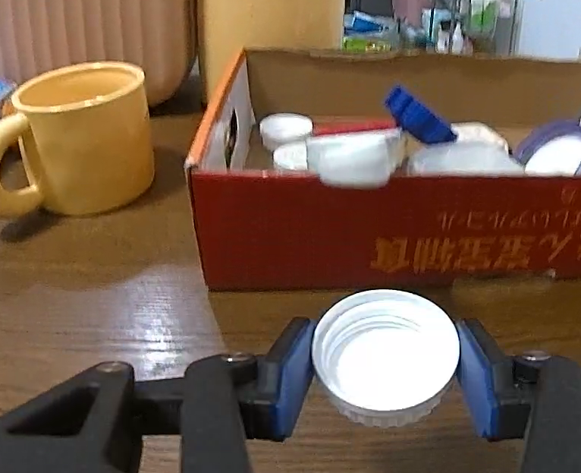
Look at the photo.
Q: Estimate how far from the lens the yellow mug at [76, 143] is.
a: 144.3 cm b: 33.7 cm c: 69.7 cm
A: b: 33.7 cm
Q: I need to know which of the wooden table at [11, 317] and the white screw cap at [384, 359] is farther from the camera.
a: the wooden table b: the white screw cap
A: a: the wooden table
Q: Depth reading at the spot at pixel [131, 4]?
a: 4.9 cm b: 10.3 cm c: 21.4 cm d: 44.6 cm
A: d: 44.6 cm
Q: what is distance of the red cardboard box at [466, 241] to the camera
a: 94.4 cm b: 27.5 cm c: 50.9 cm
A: b: 27.5 cm
